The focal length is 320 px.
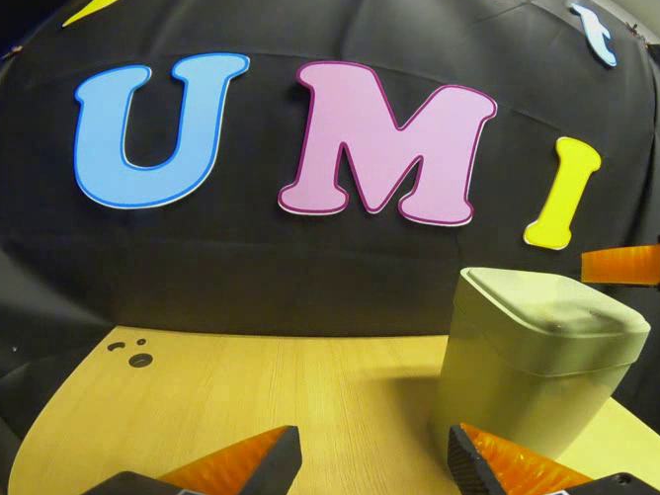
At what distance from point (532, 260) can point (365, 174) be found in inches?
16.44

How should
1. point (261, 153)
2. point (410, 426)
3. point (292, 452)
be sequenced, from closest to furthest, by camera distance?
1. point (292, 452)
2. point (410, 426)
3. point (261, 153)

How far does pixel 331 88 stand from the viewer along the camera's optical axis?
0.455 meters

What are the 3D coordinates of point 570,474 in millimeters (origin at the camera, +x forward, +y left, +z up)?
(57, -83, -88)

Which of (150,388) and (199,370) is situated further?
(199,370)

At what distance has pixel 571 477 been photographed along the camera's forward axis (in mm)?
55

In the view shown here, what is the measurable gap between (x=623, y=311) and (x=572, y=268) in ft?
1.437

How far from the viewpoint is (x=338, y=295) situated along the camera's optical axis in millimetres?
601

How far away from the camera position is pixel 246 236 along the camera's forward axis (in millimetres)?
538

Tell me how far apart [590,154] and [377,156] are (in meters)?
0.498

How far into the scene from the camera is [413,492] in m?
0.273

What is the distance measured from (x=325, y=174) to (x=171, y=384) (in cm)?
48.9

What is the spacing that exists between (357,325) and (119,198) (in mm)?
542

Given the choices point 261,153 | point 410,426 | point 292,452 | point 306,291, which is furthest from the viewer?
point 306,291

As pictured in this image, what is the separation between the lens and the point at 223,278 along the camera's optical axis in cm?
56.6

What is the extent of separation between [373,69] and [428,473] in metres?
0.702

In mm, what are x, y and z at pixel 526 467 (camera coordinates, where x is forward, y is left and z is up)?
(72, -71, -91)

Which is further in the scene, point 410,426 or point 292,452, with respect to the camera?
point 410,426

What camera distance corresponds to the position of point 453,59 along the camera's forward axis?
1.457 feet

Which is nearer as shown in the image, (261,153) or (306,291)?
(261,153)

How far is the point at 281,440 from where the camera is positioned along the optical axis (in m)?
0.121

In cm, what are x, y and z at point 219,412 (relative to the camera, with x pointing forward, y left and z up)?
(41.5, 18.5, -28.4)

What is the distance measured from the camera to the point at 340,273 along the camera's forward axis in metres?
0.583
